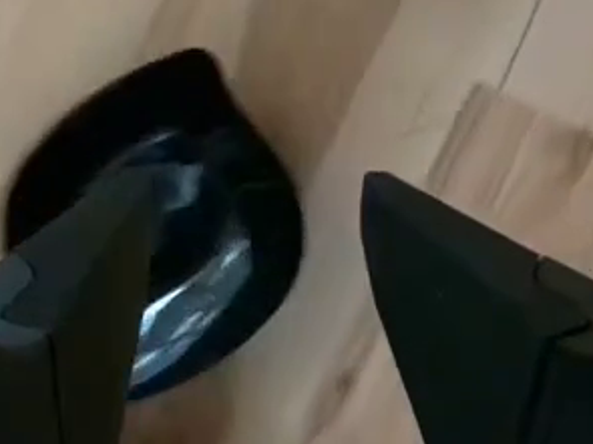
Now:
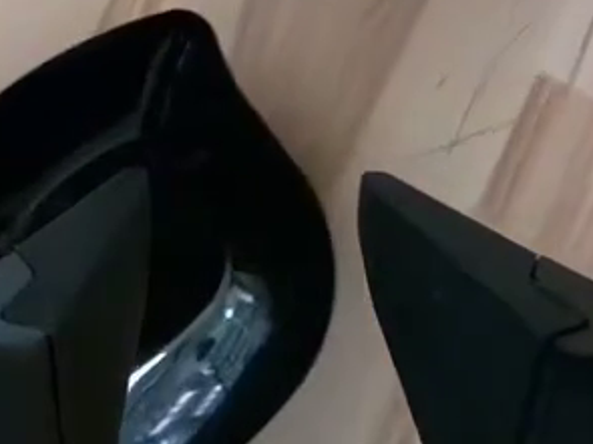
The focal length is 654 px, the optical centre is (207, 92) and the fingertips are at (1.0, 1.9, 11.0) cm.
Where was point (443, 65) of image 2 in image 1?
[400, 75]
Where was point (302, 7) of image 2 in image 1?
[292, 33]
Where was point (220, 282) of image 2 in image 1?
[226, 245]
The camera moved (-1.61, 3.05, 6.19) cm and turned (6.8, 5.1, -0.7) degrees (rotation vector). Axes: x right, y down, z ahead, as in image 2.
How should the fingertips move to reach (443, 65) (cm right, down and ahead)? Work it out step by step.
Match in image 1: (400, 75)
Lens distortion: small
Corrected for the turn = (400, 75) rotated by (-6.8, -5.1, 0.7) degrees = (338, 154)
Disparity in x = 338 - 443 = -105 px
Pixels from centre = 338 - 207 = 131 px
Depth = (focal length · move right - pixels from centre · move ahead) / disparity = (654 · (-1.61) - 131 · 6.19) / (-105) = (-1052.94 - 810.89) / (-105) = -1863.83 / (-105) = 17.8 cm
Right of the camera = (x - centre x) · depth / focal length = (443 - 207) · 17.8 / 654 = 6.4 cm
Down from the camera = (y - centre y) · depth / focal length = (65 - 92) · 17.8 / 654 = -0.7 cm
From the fingertips = (right, down, depth) - fingertips = (6.4, -0.7, 17.8) - (1.0, 1.9, 11.0) = (5.4, -2.6, 6.8) cm
Would the fingertips close on that exact spot? no
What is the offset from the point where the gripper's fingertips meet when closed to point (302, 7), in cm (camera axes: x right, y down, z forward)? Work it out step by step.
Match in image 1: (292, 33)
Lens distortion: small
Corrected for the turn = (292, 33) rotated by (-6.8, -5.1, 0.7) degrees = (233, 112)
Disparity in y = 112 - 7 = 105 px
Pixels from centre = 112 - 92 = 20 px
Depth = (focal length · move down - pixels from centre · move ahead) / disparity = (654 · 3.05 - 20 · 6.19) / 105 = (1994.7 - 123.8) / 105 = 1870.9 / 105 = 17.8 cm
Right of the camera = (x - centre x) · depth / focal length = (302 - 207) · 17.8 / 654 = 2.6 cm
Down from the camera = (y - centre y) · depth / focal length = (7 - 92) · 17.8 / 654 = -2.3 cm
From the fingertips = (right, down, depth) - fingertips = (2.6, -2.3, 17.8) - (1.0, 1.9, 11.0) = (1.6, -4.2, 6.8) cm
Would the fingertips close on that exact spot? no
